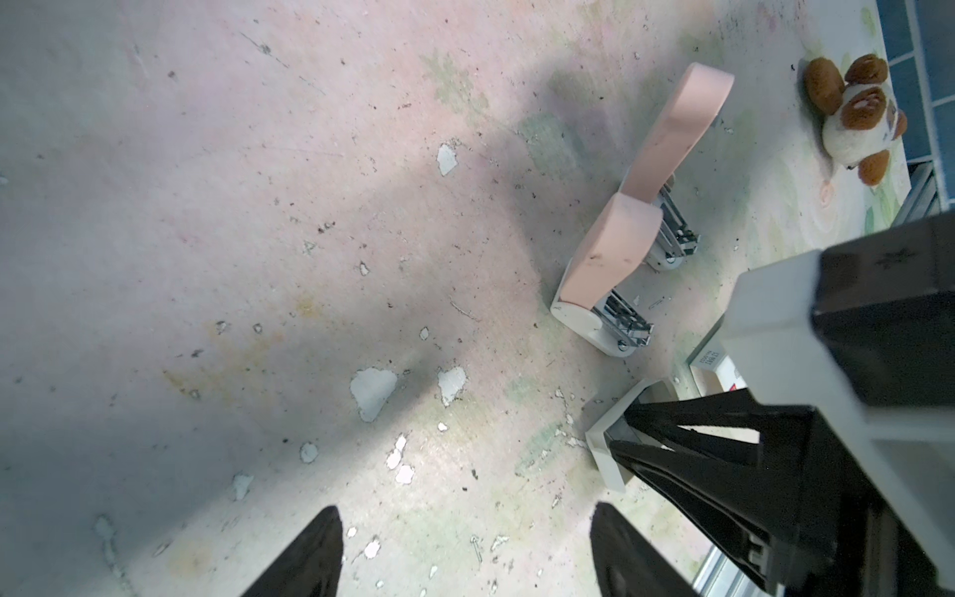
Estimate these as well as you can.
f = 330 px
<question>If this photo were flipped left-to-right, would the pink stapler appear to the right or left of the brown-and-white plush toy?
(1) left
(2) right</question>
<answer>(2)</answer>
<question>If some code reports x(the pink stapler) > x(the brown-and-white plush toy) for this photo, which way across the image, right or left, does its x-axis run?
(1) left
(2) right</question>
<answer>(1)</answer>
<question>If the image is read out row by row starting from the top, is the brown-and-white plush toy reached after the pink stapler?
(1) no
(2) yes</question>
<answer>(1)</answer>
